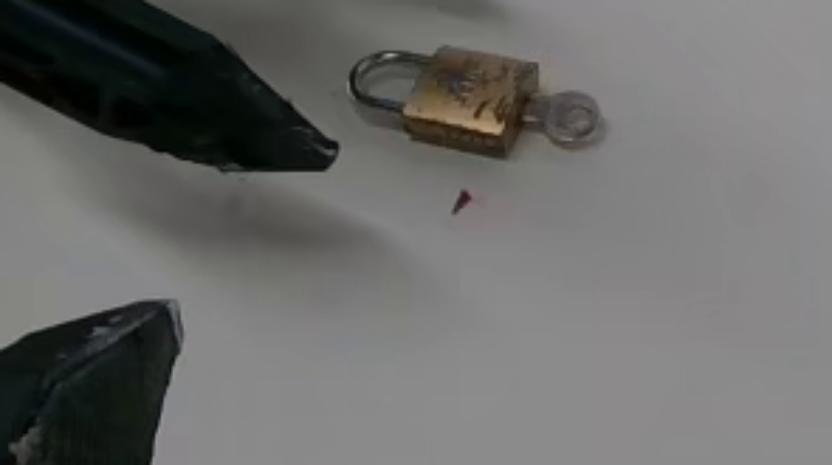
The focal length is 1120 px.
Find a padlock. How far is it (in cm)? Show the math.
Position in the image: (475, 102)
Endpoints: (349, 83), (600, 121)
Apparent size = √((600 - 349)² + (121 - 83)²) = 254 px
Actual size ≈ 5.7 cm
Distance from the camera = focal length · actual size / apparent size = 1120 · 5.7 / 254 = 25.1 cm
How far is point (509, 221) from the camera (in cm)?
22.2
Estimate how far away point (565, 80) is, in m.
0.246
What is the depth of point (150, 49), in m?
0.192
